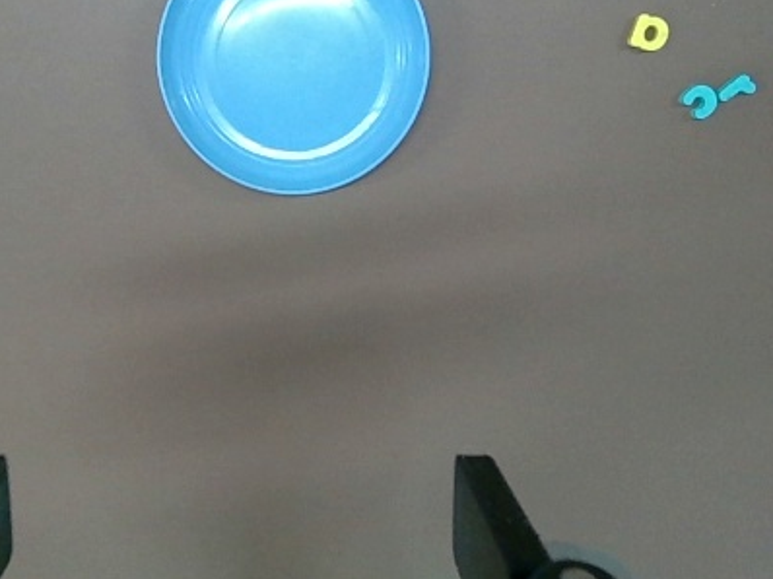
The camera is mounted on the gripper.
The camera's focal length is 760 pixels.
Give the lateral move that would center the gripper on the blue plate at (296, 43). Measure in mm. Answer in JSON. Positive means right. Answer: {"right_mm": 20}
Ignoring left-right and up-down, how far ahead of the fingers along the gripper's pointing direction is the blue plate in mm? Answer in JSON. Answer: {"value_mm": 411}
